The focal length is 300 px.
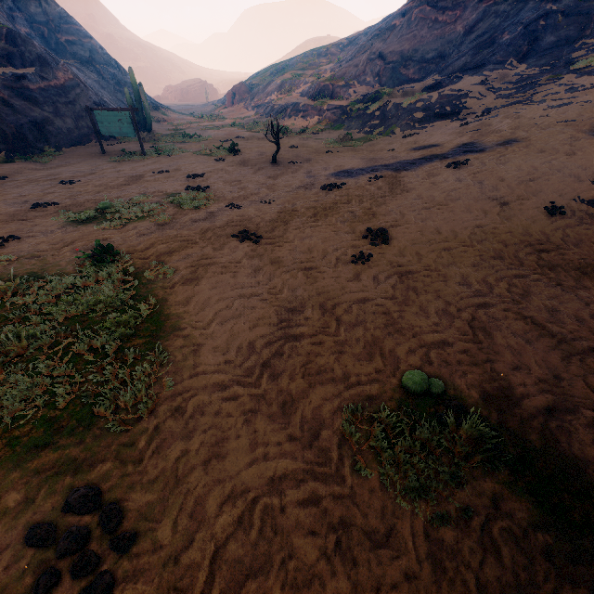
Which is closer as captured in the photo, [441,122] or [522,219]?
[522,219]

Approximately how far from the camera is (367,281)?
5523mm

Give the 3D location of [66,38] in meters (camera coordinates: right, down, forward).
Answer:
(-23.49, -26.33, 30.25)

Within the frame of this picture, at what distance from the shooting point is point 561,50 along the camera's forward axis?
49.6ft

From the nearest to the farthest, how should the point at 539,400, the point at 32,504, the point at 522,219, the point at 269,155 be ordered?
1. the point at 32,504
2. the point at 539,400
3. the point at 522,219
4. the point at 269,155

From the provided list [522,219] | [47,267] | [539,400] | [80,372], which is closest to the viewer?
[539,400]

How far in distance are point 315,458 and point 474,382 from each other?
2.18 metres

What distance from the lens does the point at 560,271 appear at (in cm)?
570

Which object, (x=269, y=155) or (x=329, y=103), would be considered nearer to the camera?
(x=269, y=155)

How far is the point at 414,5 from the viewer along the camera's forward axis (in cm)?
2530

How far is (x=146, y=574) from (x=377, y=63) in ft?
110

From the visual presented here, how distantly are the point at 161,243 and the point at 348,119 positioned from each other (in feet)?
65.2

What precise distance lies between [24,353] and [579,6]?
93.2 feet

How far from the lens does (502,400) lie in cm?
342

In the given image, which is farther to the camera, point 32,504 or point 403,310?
point 403,310

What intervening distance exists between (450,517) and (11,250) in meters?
9.32

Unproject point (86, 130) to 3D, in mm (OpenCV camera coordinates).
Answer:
(-13382, -10605, 18906)

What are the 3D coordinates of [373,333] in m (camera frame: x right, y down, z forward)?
(1.12, 0.54, 4.35)

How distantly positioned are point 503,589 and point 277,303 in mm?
3970

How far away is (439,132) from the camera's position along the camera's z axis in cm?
1428

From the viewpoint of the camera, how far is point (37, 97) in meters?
16.7

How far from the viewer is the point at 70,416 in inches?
132

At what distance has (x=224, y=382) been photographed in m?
3.70
